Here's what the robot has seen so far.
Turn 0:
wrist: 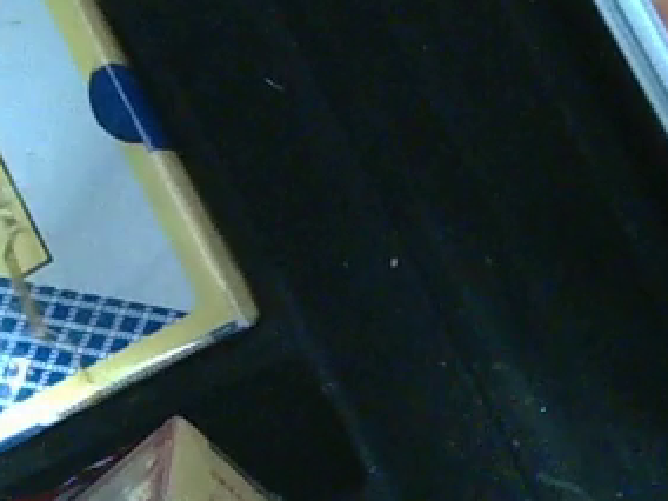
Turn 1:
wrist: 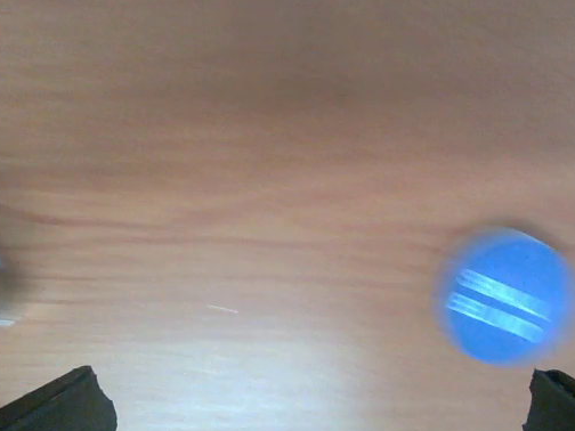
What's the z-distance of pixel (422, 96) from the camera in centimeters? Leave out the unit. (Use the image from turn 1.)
15.0
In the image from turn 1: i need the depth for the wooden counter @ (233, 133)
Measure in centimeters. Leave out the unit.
15.1
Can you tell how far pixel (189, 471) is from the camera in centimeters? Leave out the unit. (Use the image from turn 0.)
10.7
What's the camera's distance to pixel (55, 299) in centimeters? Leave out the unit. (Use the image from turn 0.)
11.8
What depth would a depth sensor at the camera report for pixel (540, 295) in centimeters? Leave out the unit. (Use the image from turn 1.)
15.5
